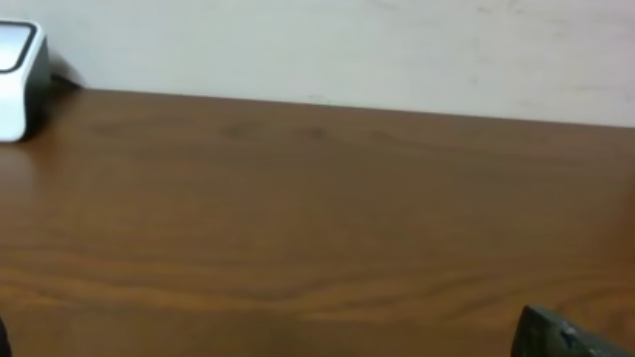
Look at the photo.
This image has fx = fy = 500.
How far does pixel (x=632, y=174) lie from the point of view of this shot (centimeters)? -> 55.8
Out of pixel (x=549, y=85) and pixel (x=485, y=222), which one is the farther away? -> pixel (x=549, y=85)
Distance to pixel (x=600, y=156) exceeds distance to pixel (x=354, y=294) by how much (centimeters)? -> 24.5
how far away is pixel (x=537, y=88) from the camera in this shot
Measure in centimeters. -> 63.2
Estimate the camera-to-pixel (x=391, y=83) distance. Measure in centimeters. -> 60.5
